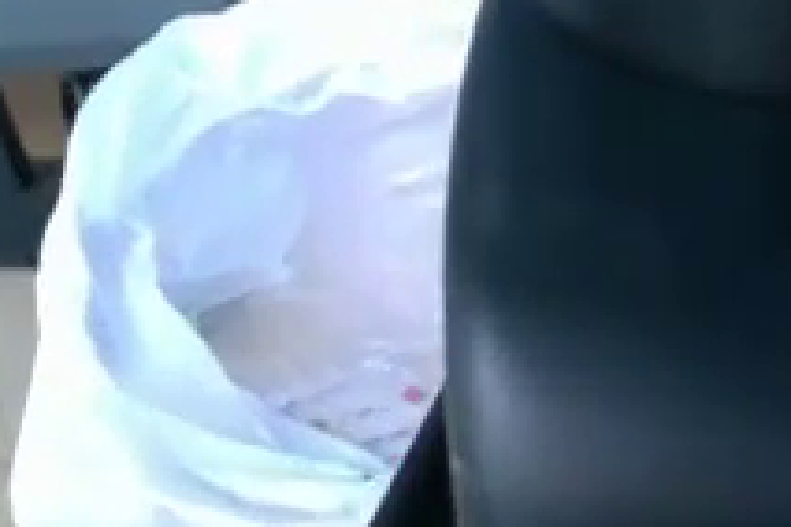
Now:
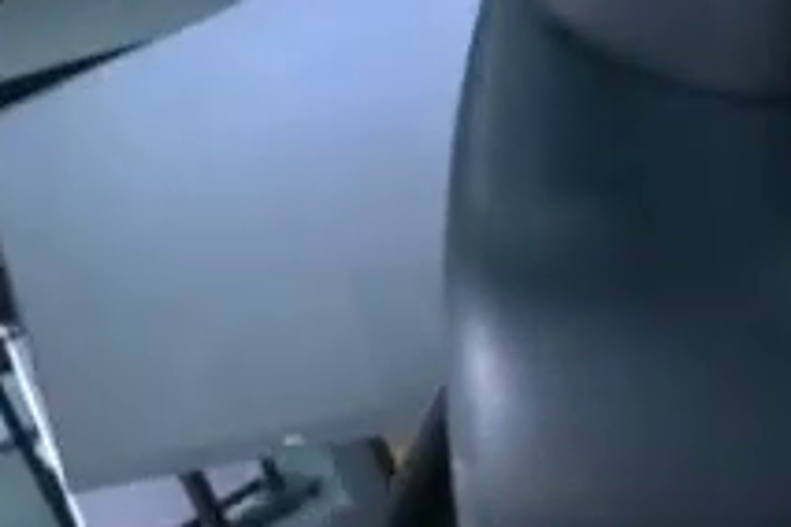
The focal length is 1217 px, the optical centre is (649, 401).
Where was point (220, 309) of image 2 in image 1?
out of view
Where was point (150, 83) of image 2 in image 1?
out of view
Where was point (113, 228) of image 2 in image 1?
out of view
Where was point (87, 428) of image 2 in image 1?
out of view
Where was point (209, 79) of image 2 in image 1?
out of view
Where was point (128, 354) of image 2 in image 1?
out of view
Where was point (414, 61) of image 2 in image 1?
out of view
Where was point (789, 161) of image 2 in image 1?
on the gripper
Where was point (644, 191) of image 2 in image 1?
on the gripper
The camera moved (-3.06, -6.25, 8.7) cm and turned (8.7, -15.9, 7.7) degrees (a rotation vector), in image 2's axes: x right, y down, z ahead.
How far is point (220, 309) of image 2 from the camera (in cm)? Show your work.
In image 1: out of view, so can't triangulate
Estimated depth ≈ 83.7 cm
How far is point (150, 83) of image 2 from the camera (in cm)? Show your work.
In image 1: out of view, so can't triangulate
Estimated depth ≈ 78.5 cm
